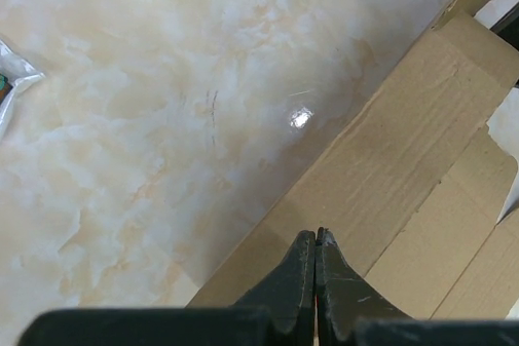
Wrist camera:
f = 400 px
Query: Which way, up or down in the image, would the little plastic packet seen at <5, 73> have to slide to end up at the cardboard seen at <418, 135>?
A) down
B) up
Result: A
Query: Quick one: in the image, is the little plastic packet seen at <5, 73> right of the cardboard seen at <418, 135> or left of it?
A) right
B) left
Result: B
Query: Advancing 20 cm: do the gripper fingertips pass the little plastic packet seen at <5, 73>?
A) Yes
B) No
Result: A
